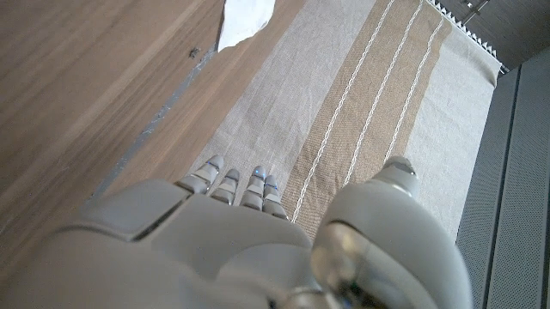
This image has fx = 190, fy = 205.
**Pick the farther one: point (503,203) or point (147,35).**
That would be point (503,203).

**depth of point (186,15)
A rough figure will do.**
That's 19 cm.

**Report the depth value at point (443,63). A rough figure will do.**
That's 76 cm.

**Out of point (295,215) and point (490,17), which one is the farther away?**
The more distant is point (490,17).

**What's the z-distance of point (240,144) from the camera? A rough figure will do.**
About 53 cm.

**What distance separates point (490,17) from point (295,215)? A rough figure will do.**
It comes to 128 cm.

**If you measured straight from point (240,144) to point (186,15) with a ruler, what would you get? A rough figure will do.**
35 cm or so.

